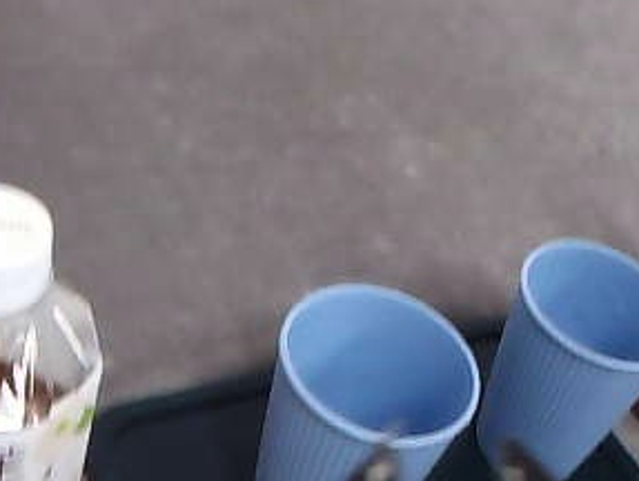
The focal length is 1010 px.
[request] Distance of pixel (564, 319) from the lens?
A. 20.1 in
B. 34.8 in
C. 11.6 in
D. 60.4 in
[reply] A
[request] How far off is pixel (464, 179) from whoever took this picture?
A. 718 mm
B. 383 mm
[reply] A
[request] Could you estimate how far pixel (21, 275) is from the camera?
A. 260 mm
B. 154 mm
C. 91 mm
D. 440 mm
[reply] A
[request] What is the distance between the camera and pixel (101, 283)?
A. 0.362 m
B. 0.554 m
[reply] B
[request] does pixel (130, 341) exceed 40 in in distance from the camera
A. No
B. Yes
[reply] A
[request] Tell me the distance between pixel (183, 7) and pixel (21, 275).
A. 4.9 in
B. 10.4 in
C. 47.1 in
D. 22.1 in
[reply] D
